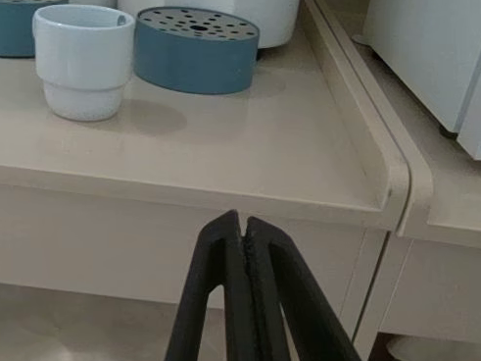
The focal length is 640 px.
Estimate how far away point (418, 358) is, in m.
0.721
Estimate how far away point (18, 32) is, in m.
0.602
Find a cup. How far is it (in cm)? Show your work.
Position in the image: (84, 33)
Edges: (36, 59), (131, 66)
Size in pixels = sqrt((131 - 36)**2 + (66 - 59)**2) = 95 px
True size ~ 7.1 cm
Depth = focal length * true size / size in pixels = 640 * 7.1 / 95 = 47.8 cm
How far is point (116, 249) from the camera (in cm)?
46.2
